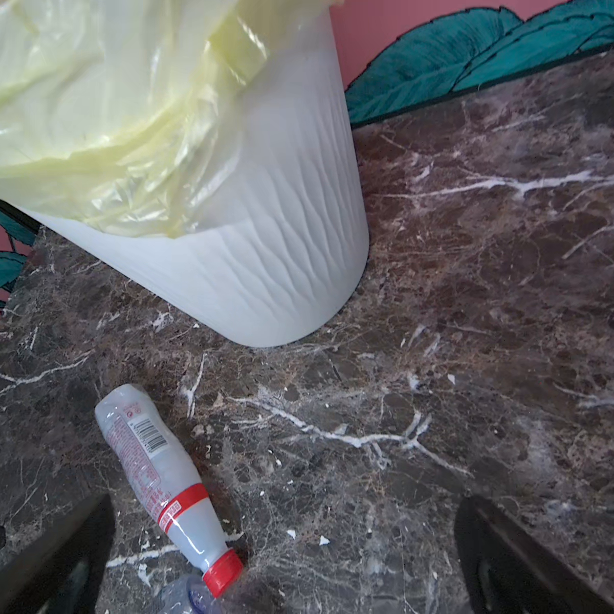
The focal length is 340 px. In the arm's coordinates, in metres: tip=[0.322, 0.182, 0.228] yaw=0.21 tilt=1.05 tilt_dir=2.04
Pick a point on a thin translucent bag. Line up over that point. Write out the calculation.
Thin translucent bag: pixel (66, 103)
Going straight down, the gripper lands at: (397, 527)
Gap right in the picture ~ -0.064 m
Gap up in the picture ~ 0.127 m
Picture right, in the arm's axes = (cos(yaw), sin(yaw)) = (cos(0.21), sin(0.21)) = (0.978, 0.208)
Picture up, in the arm's axes = (-sin(yaw), cos(yaw)) = (-0.208, 0.978)
Move = gap right * picture right + gap up * picture up = -0.064 * (0.978, 0.208) + 0.127 * (-0.208, 0.978) = (-0.089, 0.111) m
New position = tip + move = (0.322, 0.182) + (-0.089, 0.111) = (0.233, 0.293) m
Distance to move = sqrt((-0.089)**2 + 0.111**2) = 0.142 m
Lined up before the move (within 0.02 m)? 0.142 >= 0.02, so no
